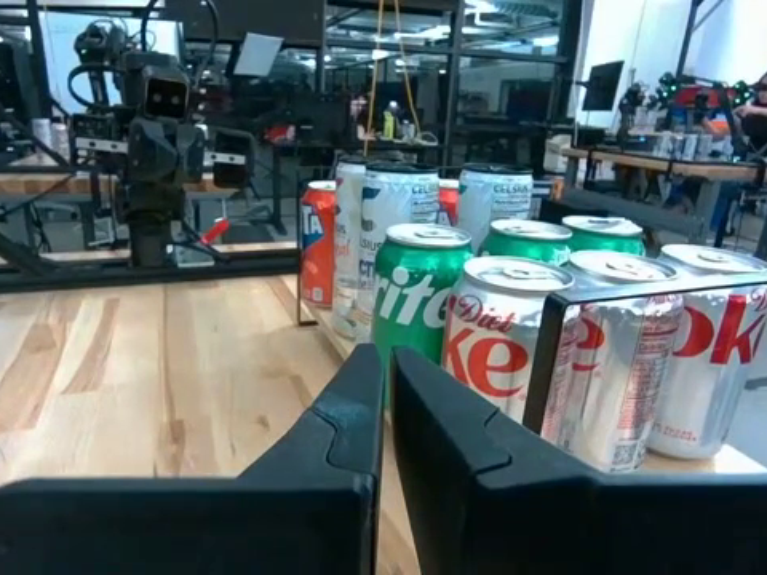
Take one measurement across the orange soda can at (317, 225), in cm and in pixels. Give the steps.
Physical size ≈ 12.1 cm
Endpoints: (316, 304), (319, 181)
Size in pixels = √((319 − 316)² + (304 − 181)²) = 123 px
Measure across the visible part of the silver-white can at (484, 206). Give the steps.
Physical size ≈ 5.2 cm
Endpoints: (458, 205), (529, 210)
Size in pixels = √((529 − 458)² + (210 − 205)²) = 71 px
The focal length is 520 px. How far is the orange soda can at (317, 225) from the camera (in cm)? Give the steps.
Depth = focal length × physical size ÷ size in pixels = 520 × 12.1 ÷ 123 = 51.2 cm
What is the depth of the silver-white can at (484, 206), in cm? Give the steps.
Depth = focal length × physical size ÷ size in pixels = 520 × 5.2 ÷ 71 = 38.1 cm
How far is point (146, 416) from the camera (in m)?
0.404
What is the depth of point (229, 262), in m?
0.743
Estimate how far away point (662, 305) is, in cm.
26.0
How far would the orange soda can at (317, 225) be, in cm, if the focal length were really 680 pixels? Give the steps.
Depth = focal length × physical size ÷ size in pixels = 680 × 12.1 ÷ 123 = 66.9 cm
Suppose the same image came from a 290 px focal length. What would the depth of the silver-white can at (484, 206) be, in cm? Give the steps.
Depth = focal length × physical size ÷ size in pixels = 290 × 5.2 ÷ 71 = 21.2 cm
